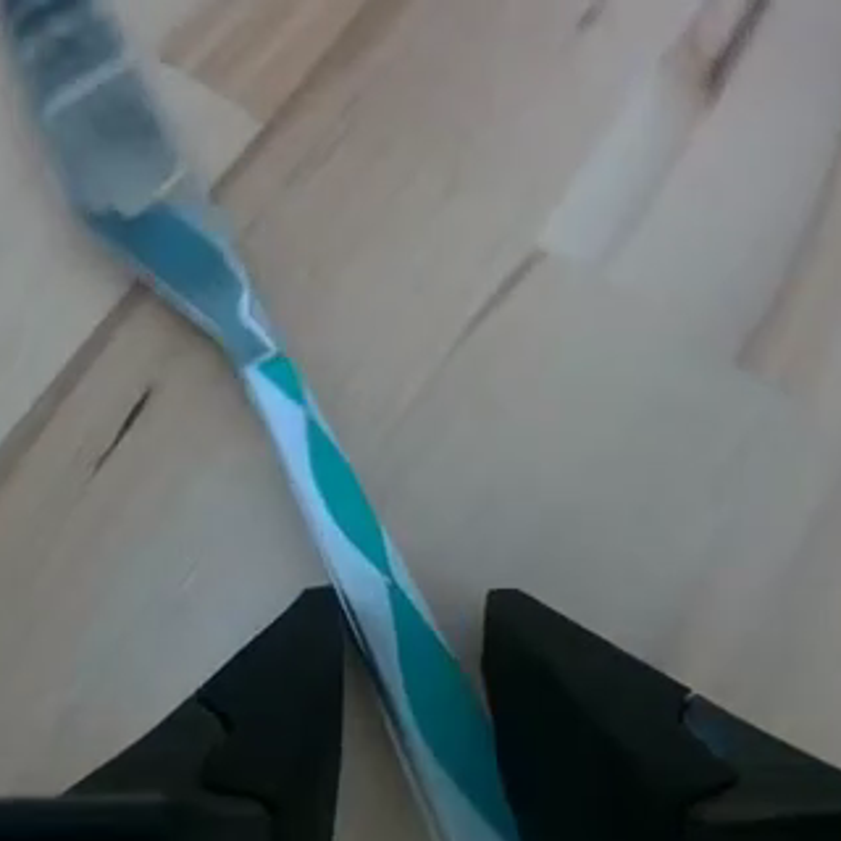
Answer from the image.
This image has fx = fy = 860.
Input: Vertically, in the gripper's view, how far is the teal-and-white handle @ (369, 568) from the jaws' center line in centimeters? Answer in JSON. Positive means down.
Output: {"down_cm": -1.1}
Input: What left-right shift would put the TCP in line with the teal-and-white handle @ (369, 568) in centimeters? Answer in JSON. Count right as positive.
Output: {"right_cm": -0.6}
